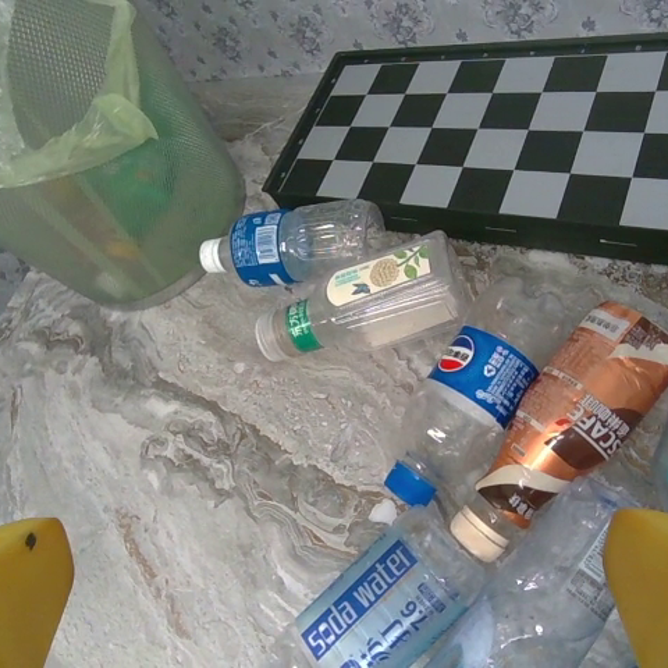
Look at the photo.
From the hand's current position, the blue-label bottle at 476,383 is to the right.
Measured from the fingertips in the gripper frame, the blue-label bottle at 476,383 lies 8.6 cm right, 9.2 cm down and 21.0 cm forward.
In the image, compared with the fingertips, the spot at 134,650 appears lower.
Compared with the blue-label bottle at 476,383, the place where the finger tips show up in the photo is lower.
